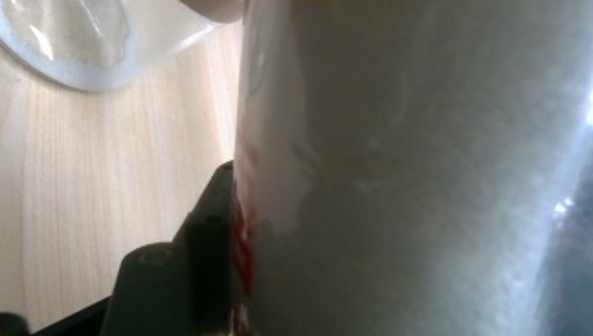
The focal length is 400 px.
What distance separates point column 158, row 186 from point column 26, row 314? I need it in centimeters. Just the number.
7.8

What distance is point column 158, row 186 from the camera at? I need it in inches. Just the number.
7.8

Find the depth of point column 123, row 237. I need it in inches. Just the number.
6.8

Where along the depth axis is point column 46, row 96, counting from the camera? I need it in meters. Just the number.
0.162

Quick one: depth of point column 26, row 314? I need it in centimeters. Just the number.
13.3

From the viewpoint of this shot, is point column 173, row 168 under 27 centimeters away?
yes

